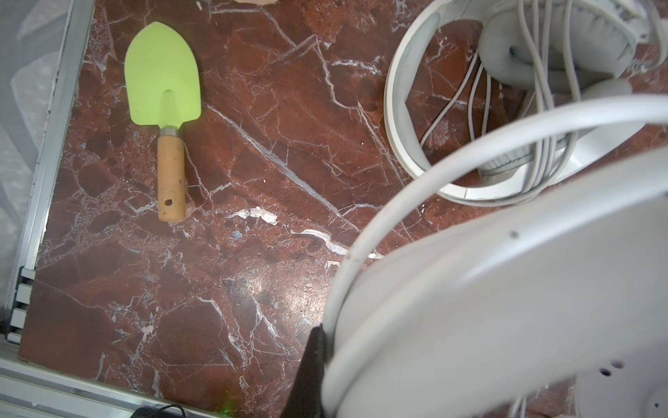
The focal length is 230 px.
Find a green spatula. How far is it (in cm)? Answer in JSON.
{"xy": [161, 67], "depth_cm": 24.2}
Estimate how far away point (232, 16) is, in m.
0.248
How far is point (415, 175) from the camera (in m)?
0.228
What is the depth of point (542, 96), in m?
0.180
